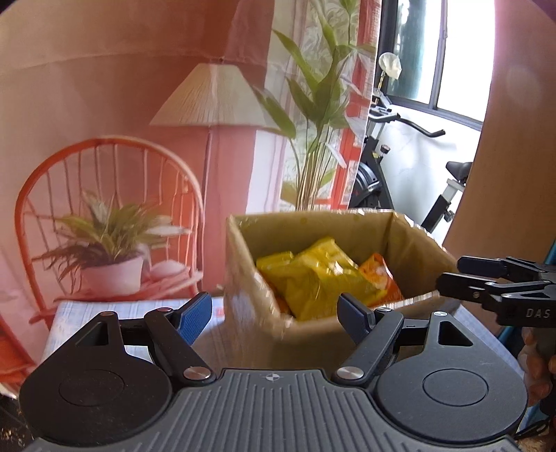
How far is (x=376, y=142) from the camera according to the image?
4.266 ft

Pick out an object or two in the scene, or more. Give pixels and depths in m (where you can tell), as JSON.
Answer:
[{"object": "pale checked cloth", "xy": [104, 307]}, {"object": "crinkled yellow snack bag", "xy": [319, 281], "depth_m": 0.282}, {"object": "orange snack packet", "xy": [380, 277]}, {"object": "open brown cardboard box", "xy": [250, 334]}]

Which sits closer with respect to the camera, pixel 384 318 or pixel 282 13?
pixel 384 318

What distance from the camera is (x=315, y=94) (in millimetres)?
544

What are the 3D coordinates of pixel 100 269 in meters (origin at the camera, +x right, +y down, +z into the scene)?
(-0.346, 0.070, 0.438)

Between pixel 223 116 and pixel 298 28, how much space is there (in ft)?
0.867

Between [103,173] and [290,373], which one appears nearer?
[290,373]

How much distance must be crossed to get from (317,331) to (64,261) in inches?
18.73

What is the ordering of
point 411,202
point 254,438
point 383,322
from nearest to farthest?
1. point 254,438
2. point 383,322
3. point 411,202

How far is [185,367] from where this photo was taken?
62 mm

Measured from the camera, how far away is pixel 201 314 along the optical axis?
0.117 metres

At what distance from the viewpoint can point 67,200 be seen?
0.342 m

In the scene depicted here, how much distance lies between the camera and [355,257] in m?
0.428

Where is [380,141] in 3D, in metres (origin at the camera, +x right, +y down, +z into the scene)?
(0.612, -0.536, 1.327)

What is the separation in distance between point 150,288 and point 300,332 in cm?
45.6

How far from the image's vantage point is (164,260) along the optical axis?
0.531 metres

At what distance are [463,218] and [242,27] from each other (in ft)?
2.300

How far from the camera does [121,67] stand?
0.295 metres
